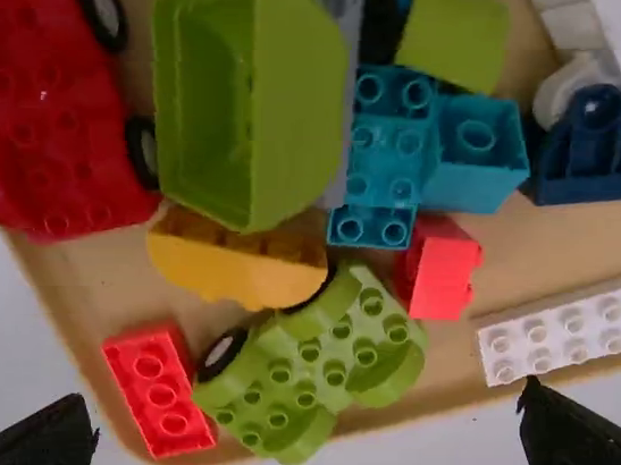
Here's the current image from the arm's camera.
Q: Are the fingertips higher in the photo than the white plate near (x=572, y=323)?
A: No.
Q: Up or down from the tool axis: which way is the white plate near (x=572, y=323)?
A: down
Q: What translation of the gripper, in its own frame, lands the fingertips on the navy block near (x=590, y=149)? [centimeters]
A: right 9.2, up 4.1, forward 7.3
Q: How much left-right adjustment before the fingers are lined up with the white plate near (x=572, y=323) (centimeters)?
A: right 11.8
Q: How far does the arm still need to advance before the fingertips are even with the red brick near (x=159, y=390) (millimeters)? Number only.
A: 84
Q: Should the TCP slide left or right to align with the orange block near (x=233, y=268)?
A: left
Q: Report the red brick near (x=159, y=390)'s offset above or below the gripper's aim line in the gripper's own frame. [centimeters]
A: down 7.3
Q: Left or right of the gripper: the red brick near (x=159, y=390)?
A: left
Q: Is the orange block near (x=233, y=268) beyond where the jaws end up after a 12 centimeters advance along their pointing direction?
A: No.
